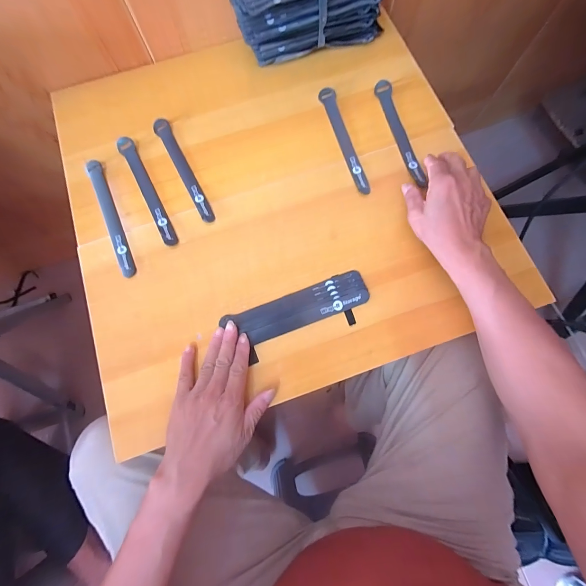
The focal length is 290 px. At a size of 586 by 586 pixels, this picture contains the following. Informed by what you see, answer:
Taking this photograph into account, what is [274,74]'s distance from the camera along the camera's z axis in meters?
0.491

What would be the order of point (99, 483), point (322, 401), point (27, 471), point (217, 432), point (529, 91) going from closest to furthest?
point (217, 432) < point (99, 483) < point (27, 471) < point (322, 401) < point (529, 91)

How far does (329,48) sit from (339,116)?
0.132 meters

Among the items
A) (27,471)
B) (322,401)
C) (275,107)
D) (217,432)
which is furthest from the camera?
(322,401)

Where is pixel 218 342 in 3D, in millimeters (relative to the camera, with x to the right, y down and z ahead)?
(-94, 63, 371)

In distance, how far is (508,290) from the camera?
0.332 meters

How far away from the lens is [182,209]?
438 mm

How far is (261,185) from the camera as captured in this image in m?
0.438

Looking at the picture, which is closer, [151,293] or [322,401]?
[151,293]

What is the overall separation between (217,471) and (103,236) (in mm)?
351

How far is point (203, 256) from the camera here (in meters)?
0.421

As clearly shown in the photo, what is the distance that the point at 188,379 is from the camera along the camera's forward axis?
0.363 meters

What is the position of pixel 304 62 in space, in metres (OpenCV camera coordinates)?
(0.019, -0.386, 0.493)

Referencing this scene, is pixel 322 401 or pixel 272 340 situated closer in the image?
pixel 272 340

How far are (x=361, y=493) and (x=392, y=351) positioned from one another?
0.252 meters

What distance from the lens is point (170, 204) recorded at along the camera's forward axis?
440mm

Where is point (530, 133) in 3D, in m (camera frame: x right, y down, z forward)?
(0.804, -0.539, 0.995)

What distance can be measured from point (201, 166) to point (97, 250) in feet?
0.645

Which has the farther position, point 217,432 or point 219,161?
point 219,161

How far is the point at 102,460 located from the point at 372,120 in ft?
2.028

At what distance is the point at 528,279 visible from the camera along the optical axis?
1.343 ft

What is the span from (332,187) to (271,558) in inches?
21.04

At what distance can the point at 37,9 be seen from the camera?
0.409 meters
